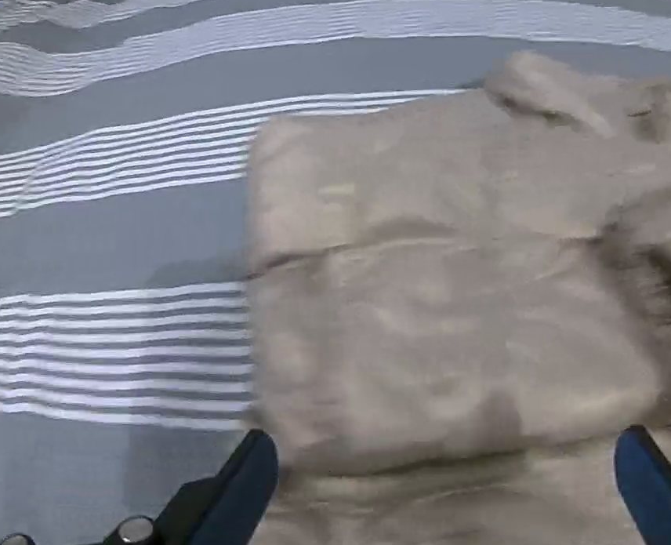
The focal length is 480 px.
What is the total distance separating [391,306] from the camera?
0.647 ft

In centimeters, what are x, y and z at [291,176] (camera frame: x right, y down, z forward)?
(-2.2, -4.5, 22.8)

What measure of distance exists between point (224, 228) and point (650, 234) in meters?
0.249

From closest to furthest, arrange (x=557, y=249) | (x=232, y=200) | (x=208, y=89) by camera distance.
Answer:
(x=557, y=249) < (x=232, y=200) < (x=208, y=89)

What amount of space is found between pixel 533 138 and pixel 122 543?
225 mm

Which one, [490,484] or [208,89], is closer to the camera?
[490,484]

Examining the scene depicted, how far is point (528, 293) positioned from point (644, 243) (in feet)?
0.184

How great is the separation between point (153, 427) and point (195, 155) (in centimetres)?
20.8

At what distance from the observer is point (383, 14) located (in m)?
0.447

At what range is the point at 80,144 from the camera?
0.404 m

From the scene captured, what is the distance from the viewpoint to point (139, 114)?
1.343ft

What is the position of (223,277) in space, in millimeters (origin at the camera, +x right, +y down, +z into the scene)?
(-69, 3, 290)

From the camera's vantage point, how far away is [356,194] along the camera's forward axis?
0.755 ft

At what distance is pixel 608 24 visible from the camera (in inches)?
16.08

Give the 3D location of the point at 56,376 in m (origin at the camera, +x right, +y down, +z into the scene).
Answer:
(-0.185, 0.063, 0.272)

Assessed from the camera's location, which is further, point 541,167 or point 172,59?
point 172,59

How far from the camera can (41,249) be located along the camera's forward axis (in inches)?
13.34

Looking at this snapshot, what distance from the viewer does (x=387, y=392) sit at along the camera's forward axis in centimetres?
18.3

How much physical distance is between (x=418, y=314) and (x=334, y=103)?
0.766 feet

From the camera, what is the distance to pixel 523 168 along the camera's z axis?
0.688ft

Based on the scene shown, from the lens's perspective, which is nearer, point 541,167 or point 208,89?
point 541,167

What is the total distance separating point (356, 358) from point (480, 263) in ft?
0.226

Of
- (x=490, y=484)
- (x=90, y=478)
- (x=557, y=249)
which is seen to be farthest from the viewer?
(x=90, y=478)
